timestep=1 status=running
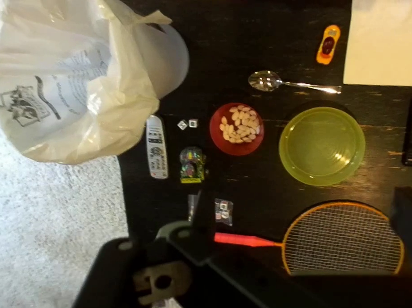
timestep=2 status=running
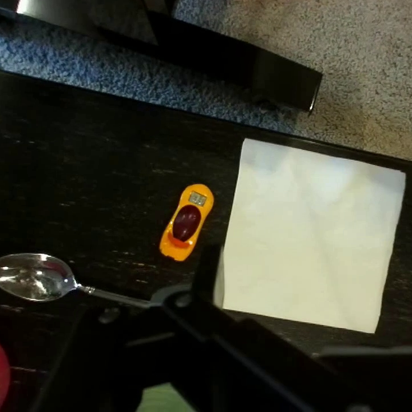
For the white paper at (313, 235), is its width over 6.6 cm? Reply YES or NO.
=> YES
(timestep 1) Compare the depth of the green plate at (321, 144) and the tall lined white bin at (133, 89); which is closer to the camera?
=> The closer one is the tall lined white bin.
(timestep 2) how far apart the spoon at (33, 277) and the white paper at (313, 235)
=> 26 cm
